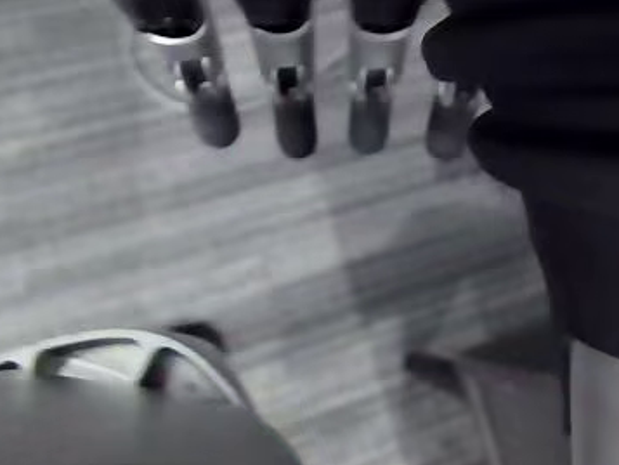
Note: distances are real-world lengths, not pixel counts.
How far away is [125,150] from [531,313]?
0.52 m

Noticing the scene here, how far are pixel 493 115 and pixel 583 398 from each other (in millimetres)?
54

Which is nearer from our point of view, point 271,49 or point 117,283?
point 271,49

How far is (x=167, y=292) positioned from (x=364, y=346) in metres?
0.23

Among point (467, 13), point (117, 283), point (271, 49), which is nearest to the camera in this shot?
point (467, 13)

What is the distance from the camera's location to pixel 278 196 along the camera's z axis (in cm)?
60.3

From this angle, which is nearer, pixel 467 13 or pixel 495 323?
pixel 467 13

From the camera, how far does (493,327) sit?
61.9 cm

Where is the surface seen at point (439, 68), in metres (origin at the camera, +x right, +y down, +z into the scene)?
(0.017, -0.021, 0.069)

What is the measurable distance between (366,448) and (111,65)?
0.53 metres

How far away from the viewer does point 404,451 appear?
1.922 ft

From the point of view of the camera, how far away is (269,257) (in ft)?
1.95

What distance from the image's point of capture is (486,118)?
0.06 m

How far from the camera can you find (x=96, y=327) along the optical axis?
1.848 ft

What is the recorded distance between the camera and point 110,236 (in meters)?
0.58

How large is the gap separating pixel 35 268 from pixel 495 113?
597 mm

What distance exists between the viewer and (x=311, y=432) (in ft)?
1.88

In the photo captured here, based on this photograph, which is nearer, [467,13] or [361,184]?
[467,13]

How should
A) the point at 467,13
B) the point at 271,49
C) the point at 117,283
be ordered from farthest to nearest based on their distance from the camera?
the point at 117,283, the point at 271,49, the point at 467,13

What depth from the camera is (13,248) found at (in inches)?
22.18

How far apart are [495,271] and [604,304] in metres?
0.58

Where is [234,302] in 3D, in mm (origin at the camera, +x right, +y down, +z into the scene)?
(-84, 80, 582)

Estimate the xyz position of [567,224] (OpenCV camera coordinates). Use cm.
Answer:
(3.2, -0.1, 6.4)
